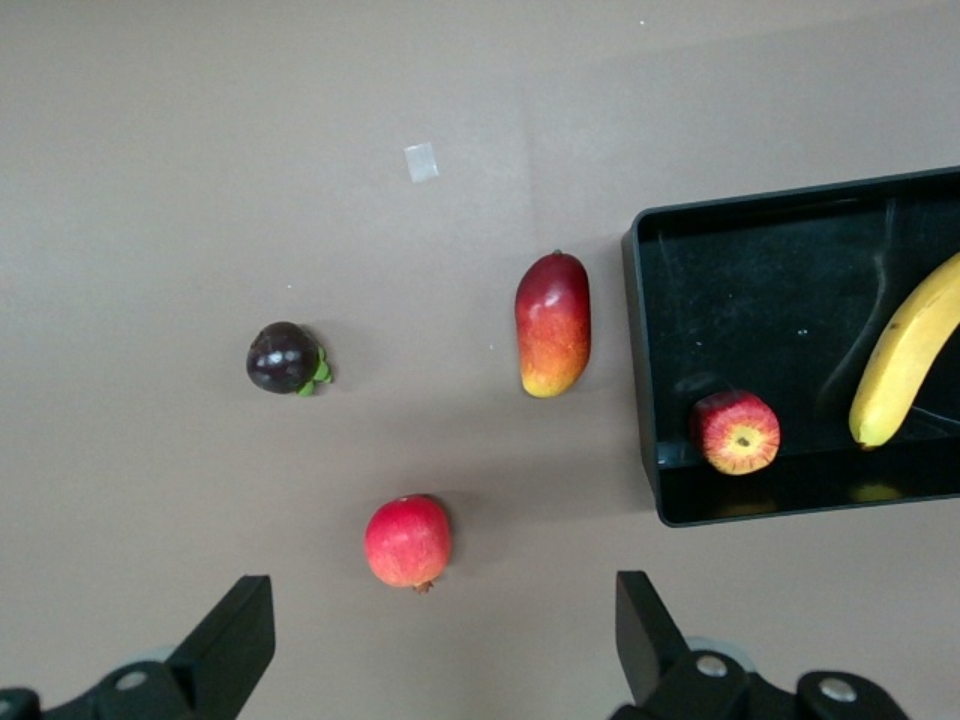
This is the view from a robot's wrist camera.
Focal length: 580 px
<question>If a crop mistakenly cut the apple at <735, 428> out of the photo, which half was removed, left or right?</question>
<answer>right</answer>
<question>Suppose the picture is spun 180°: on which side of the apple does the dark purple fruit at <285, 359> land, right or left?</question>
<answer>right</answer>
<question>Would a gripper entering from the right border of the photo reach the dark purple fruit at <285, 359> sooner than one entering from the left border?</question>
<answer>no</answer>
